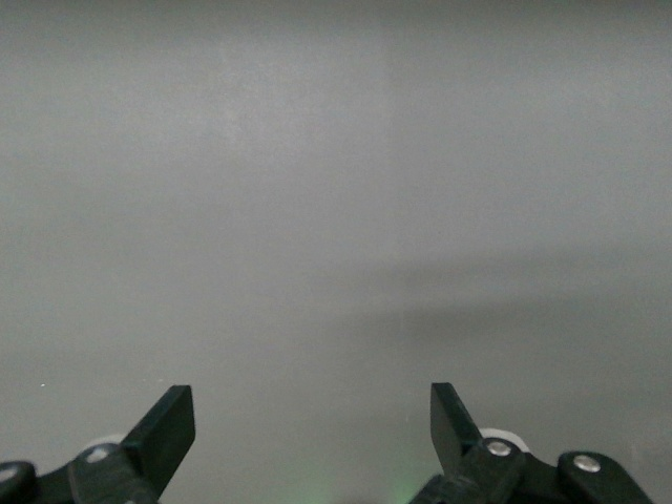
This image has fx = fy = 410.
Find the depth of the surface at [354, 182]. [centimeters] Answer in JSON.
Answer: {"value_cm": 56.5}
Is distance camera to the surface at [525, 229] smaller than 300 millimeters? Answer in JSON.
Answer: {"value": false}
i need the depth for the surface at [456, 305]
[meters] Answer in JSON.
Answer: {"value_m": 0.599}
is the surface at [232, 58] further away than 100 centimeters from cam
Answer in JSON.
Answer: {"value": false}
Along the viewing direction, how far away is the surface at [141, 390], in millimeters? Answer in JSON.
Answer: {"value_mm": 636}
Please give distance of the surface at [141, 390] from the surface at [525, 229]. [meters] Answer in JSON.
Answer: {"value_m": 0.630}
